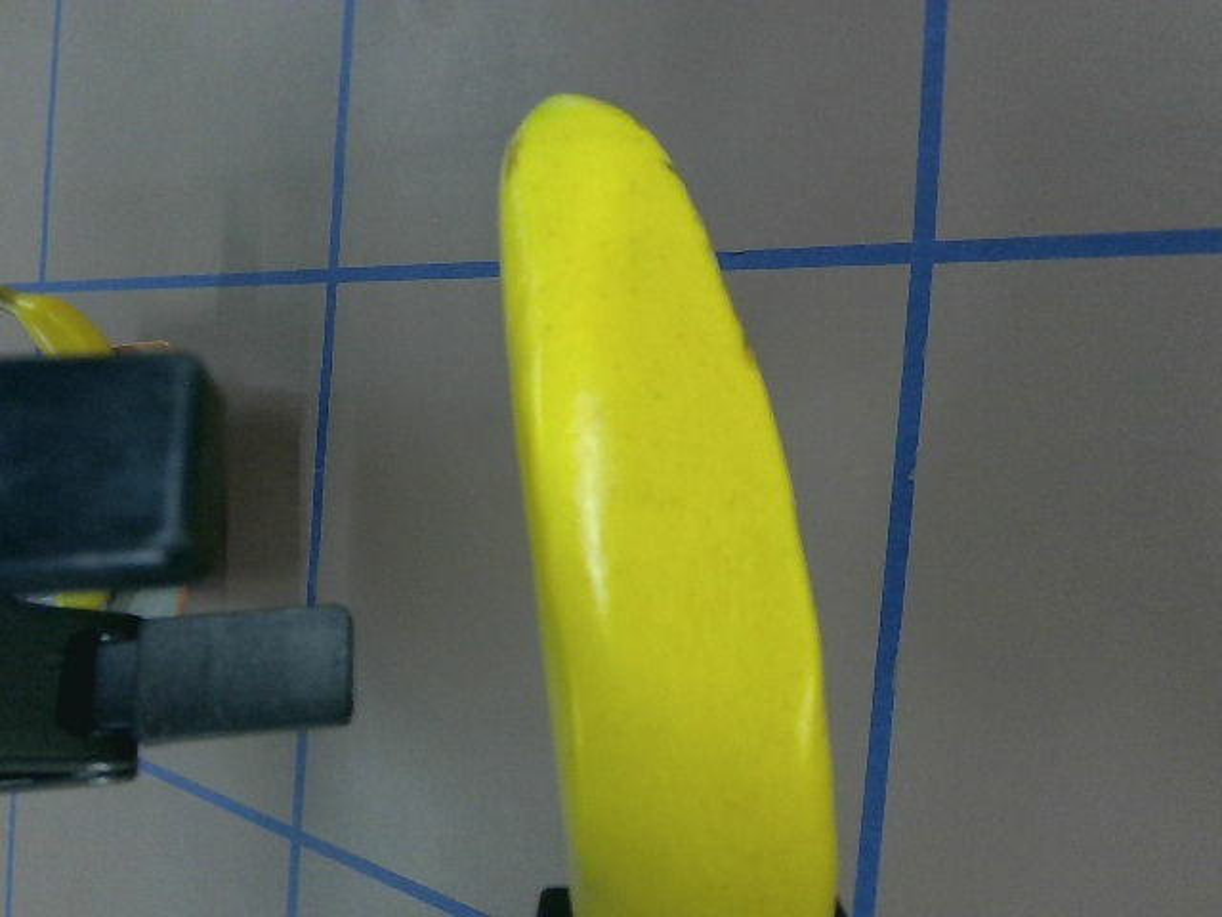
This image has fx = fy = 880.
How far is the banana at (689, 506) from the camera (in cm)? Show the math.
Physical span ≈ 3.6 cm
Edge pixels: (529, 526), (791, 494)
Apparent span = sqrt((791 - 529)^2 + (526 - 494)^2) = 264 px
Depth = focal length * physical span / apparent span = 880 * 3.6 / 264 = 12.0 cm
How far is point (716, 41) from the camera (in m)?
0.467
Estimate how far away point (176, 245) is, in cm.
71.9
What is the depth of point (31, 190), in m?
0.844
